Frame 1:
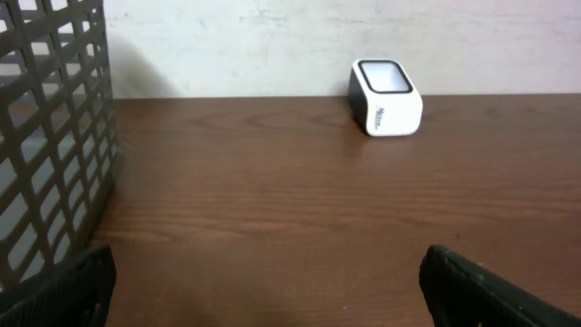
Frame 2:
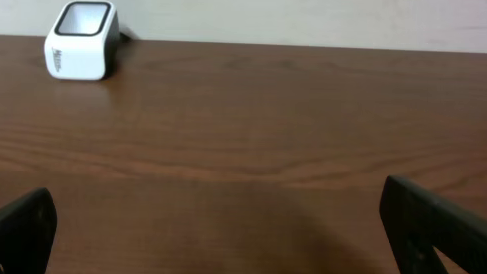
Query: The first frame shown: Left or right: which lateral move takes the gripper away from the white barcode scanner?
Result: left
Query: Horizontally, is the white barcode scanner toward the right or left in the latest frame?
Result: left
